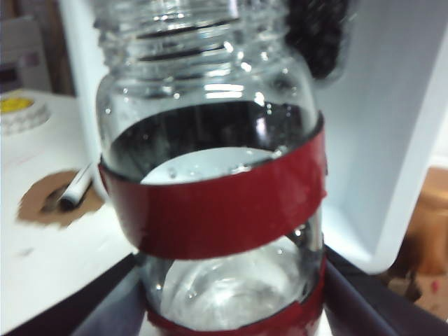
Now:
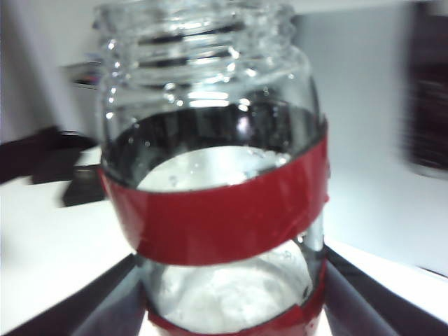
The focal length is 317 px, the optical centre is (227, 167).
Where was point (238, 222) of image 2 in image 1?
moved
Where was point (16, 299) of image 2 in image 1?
out of view
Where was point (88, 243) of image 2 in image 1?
out of view
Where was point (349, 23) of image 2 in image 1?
out of view
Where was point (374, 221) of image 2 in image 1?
hidden
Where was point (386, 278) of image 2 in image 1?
hidden
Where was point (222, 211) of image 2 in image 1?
moved
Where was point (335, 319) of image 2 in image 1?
on the gripper
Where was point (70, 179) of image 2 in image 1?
out of view
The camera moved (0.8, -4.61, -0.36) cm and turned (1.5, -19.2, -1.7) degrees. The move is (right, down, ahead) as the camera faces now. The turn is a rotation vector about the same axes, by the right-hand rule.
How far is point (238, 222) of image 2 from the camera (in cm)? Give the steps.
In image 1: it moved, so can't triangulate
Depth by eye ≈ 6.6 cm
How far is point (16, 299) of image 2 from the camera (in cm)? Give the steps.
In image 1: out of view, so can't triangulate
Depth by eye ≈ 30.3 cm
